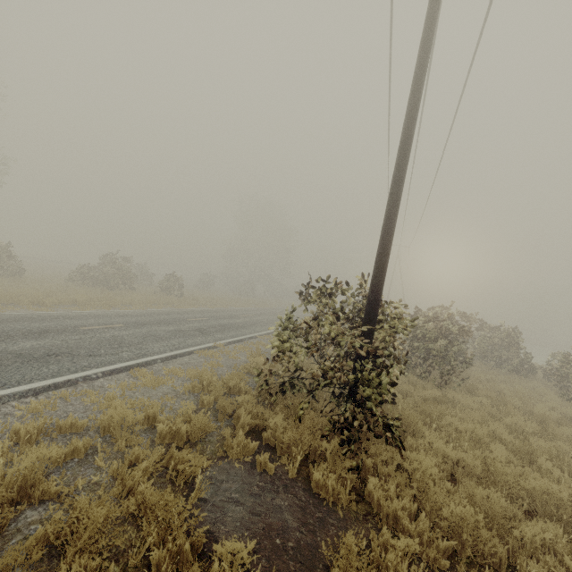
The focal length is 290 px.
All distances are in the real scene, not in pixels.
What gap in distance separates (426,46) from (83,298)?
18606 mm

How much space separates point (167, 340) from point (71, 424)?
20.6ft

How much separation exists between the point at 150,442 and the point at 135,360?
159 inches

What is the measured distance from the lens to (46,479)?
3568 millimetres

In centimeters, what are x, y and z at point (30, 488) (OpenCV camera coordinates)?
(-307, 243, 344)

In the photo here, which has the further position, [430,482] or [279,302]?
[279,302]

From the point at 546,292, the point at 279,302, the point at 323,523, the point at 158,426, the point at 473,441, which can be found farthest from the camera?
the point at 546,292

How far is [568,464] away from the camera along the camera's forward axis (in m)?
6.29

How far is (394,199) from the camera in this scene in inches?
221

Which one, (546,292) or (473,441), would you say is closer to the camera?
(473,441)

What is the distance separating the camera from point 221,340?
1284 centimetres

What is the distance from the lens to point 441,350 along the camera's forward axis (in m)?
11.0

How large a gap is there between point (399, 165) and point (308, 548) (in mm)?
6346

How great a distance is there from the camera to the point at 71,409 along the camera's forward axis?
5.53m

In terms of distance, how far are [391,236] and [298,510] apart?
194 inches

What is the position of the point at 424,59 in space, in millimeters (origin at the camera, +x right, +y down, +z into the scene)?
(2707, -4413, 5570)

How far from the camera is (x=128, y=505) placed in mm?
3662

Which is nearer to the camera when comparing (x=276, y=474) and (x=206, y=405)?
(x=276, y=474)

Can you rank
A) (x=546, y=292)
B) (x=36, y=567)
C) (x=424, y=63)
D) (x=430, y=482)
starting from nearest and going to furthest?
(x=36, y=567), (x=430, y=482), (x=424, y=63), (x=546, y=292)

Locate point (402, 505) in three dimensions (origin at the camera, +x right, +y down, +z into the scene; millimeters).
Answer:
(1770, 3329, 4340)

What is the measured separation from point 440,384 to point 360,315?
22.5ft

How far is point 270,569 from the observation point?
3311mm

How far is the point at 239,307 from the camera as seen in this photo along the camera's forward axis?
29.7 meters
